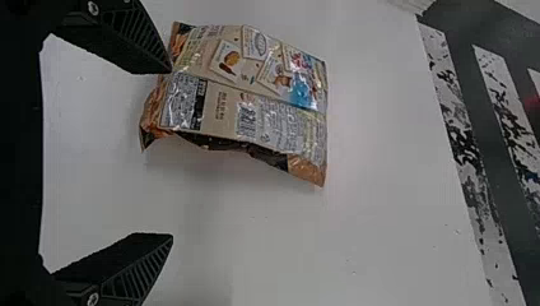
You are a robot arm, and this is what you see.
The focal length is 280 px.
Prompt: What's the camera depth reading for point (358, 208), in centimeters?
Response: 33.3

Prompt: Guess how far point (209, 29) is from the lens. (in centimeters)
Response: 30.0

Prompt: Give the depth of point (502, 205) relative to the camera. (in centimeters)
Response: 164.9

